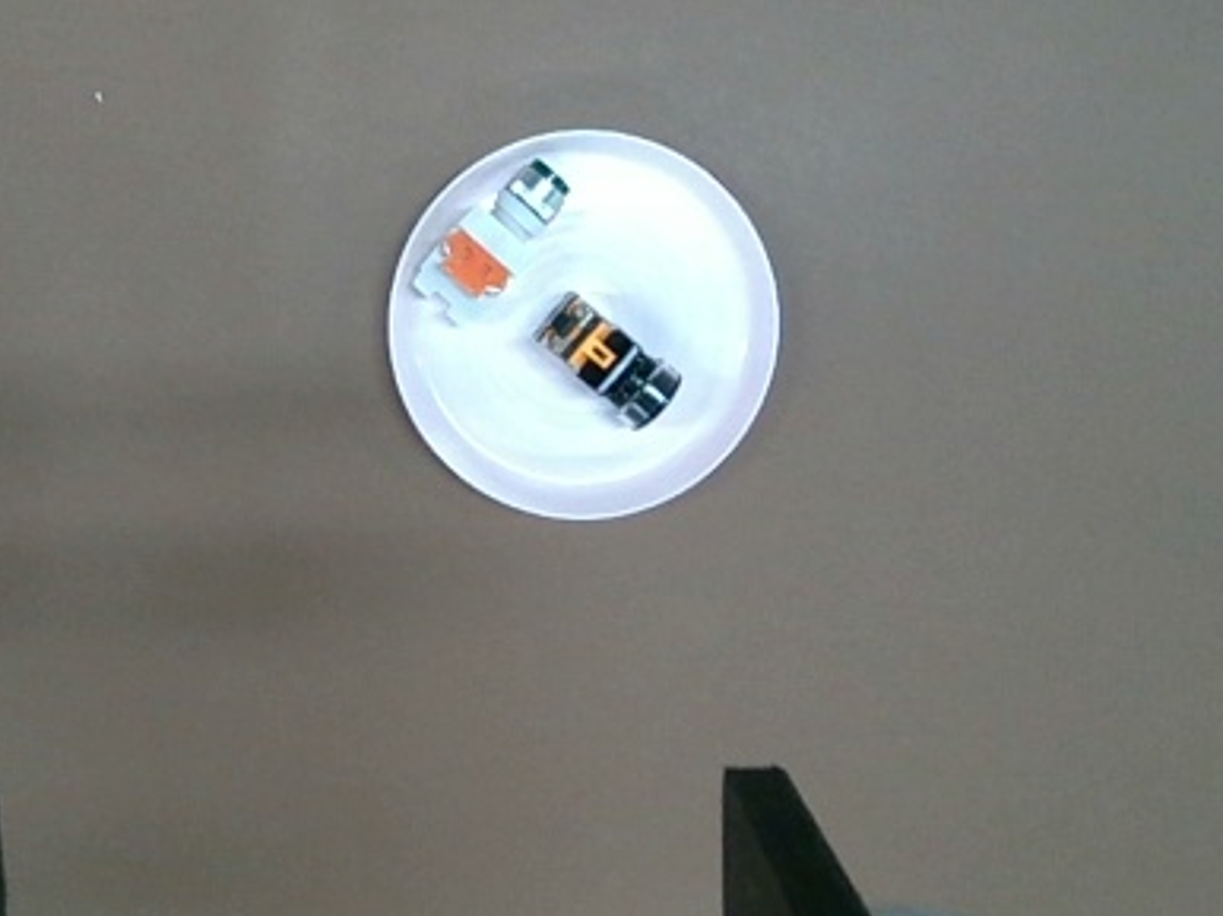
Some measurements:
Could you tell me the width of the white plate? 0.184 meters
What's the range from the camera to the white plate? 0.591 meters
